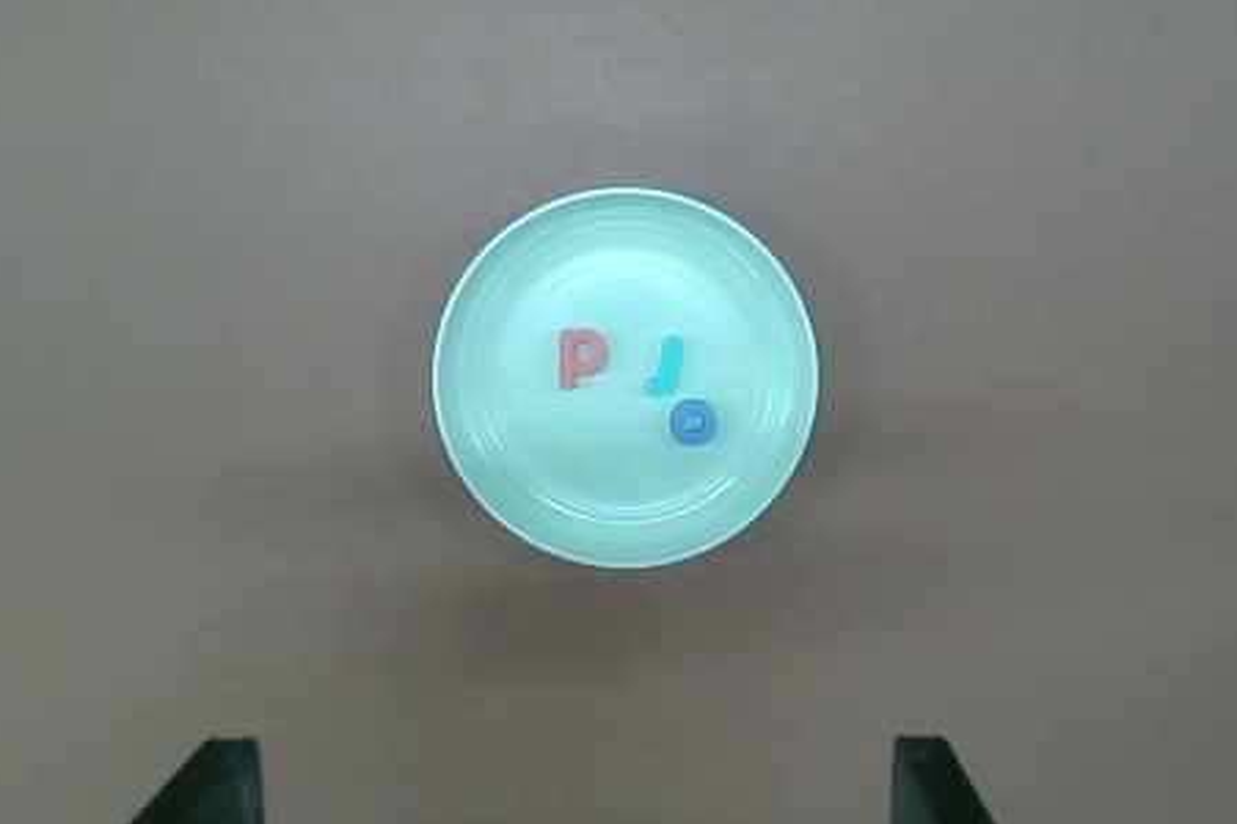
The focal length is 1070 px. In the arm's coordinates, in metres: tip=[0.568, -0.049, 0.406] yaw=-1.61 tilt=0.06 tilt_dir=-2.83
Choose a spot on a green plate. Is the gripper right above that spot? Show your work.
Green plate: pixel (624, 365)
Spot straight below the gripper: (612, 362)
Error right in the picture ≈ 0.006 m
Error up in the picture ≈ -0.001 m
Picture right, in the arm's axes = (cos(yaw), sin(yaw)) = (cos(-1.61), sin(-1.61)) = (-0.039, -0.999)
Picture up, in the arm's axes = (-sin(yaw), cos(yaw)) = (0.999, -0.039)
Move = error right × picture right + error up × picture up = 0.006 × (-0.039, -0.999) + (-0.001) × (0.999, -0.039) = (-0.001, -0.006) m
New position = tip + move = (0.568, -0.049) + (-0.001, -0.006) = (0.567, -0.055) m
Distance to move = √((-0.001)² + (-0.006)²) = 0.006 m
Lined up (within 0.02 m)? 0.006 < 0.02, so yes
